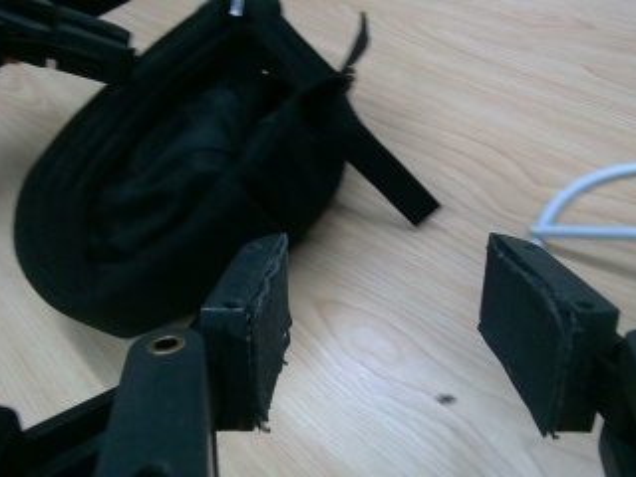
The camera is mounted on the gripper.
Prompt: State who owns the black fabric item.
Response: I can't tell from the photo who owns it.

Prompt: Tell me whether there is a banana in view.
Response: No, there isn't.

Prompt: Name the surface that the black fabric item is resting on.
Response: A light wood-grain surface.

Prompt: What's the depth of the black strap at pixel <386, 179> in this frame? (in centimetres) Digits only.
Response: 20.1

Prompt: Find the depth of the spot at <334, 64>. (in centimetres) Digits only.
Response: 31.4

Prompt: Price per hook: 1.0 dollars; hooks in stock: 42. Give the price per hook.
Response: The price per hook is 1.0 dollars.

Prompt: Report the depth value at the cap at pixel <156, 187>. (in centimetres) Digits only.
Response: 22.3

